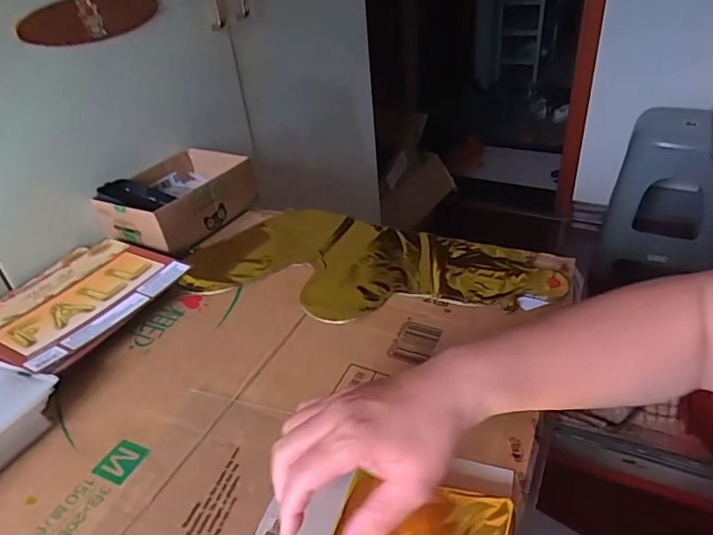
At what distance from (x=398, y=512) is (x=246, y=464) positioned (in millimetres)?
154

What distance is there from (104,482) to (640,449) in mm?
603

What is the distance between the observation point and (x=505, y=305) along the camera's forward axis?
0.537 m

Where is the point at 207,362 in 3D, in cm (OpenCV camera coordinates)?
(-14.6, 9.4, 50.1)

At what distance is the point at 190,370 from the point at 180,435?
8.0 centimetres

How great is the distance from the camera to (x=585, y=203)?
2.431 metres

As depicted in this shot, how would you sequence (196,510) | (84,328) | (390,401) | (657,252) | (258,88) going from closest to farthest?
1. (390,401)
2. (196,510)
3. (84,328)
4. (258,88)
5. (657,252)

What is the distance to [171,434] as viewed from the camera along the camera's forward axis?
428mm

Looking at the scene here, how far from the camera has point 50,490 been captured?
0.397 metres

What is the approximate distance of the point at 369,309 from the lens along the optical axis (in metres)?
0.538

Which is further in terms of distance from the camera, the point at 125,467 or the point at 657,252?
the point at 657,252

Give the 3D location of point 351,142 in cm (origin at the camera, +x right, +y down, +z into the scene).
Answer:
(-1.7, -42.5, 171.6)

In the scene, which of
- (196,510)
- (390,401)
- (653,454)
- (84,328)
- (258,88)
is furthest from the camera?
(258,88)

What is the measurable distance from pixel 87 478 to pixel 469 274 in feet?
1.363

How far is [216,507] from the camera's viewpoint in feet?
1.215

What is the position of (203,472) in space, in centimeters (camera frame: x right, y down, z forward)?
(-11.8, 15.8, 39.4)

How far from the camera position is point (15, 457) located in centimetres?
42.7

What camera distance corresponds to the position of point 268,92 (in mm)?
1477

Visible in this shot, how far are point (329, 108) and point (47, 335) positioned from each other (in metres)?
1.187

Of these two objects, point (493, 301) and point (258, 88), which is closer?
point (493, 301)

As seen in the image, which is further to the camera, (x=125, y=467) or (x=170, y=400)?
(x=170, y=400)

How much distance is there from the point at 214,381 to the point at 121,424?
0.083 metres

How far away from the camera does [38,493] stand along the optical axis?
397 mm
